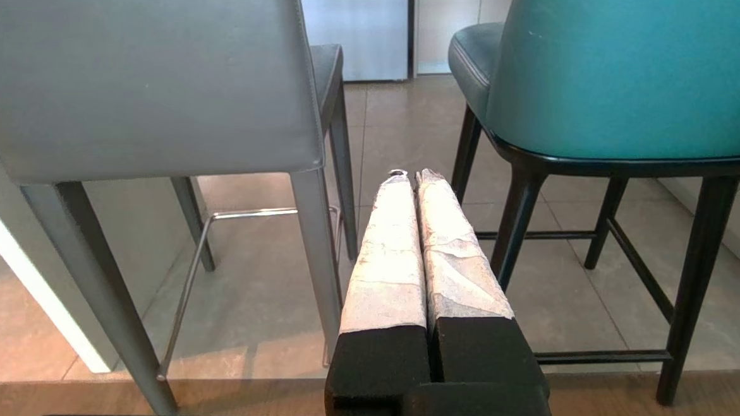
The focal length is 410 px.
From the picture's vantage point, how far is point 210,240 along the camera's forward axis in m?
1.248

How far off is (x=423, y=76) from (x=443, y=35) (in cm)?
24.2

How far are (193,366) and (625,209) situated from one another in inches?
51.81

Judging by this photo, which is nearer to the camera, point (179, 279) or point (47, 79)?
point (47, 79)

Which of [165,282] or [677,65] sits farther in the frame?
[165,282]

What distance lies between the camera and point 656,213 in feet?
4.122

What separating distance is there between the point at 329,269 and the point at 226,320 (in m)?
0.527

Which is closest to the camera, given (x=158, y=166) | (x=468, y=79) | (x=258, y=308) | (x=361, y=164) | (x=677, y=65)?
(x=677, y=65)

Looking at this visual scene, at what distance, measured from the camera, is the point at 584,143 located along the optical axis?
45.2cm

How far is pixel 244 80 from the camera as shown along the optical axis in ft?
1.430

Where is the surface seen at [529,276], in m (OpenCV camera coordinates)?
(0.425, 0.184, 1.079)

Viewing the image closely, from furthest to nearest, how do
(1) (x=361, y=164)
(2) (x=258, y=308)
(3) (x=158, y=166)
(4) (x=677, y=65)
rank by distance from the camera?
(1) (x=361, y=164)
(2) (x=258, y=308)
(3) (x=158, y=166)
(4) (x=677, y=65)

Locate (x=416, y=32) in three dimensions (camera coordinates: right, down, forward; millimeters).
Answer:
(252, -942, 2188)

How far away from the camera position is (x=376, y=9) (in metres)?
2.030

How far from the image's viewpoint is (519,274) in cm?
109.2

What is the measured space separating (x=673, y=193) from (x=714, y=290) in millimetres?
419

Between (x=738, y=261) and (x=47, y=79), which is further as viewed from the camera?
(x=738, y=261)

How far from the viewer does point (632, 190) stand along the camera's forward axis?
1.361 metres

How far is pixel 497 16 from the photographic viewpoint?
214.5 cm

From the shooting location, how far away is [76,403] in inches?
33.32

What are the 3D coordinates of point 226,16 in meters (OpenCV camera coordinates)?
(-0.139, -0.187, 0.398)

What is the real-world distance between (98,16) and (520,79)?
1.417 feet

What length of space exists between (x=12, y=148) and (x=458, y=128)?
5.225ft
